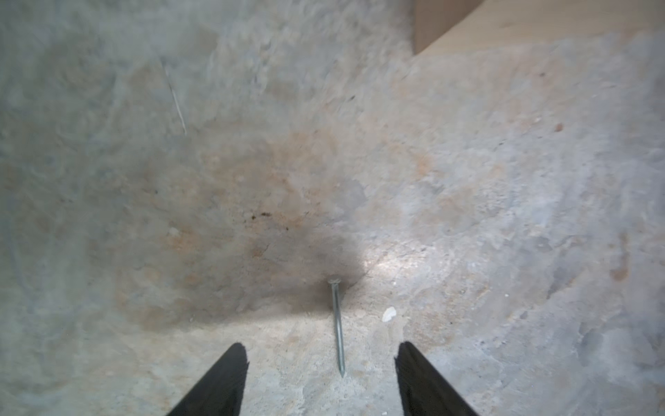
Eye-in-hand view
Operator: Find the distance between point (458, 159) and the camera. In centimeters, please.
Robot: 10.7 cm.
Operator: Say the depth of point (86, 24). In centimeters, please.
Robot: 8.3 cm.
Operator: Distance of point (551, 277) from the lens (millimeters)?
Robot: 128 mm.
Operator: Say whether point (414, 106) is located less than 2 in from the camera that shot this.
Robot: Nope.
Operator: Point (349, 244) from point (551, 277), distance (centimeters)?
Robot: 11.6 cm.
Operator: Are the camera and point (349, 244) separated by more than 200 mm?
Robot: Nope.
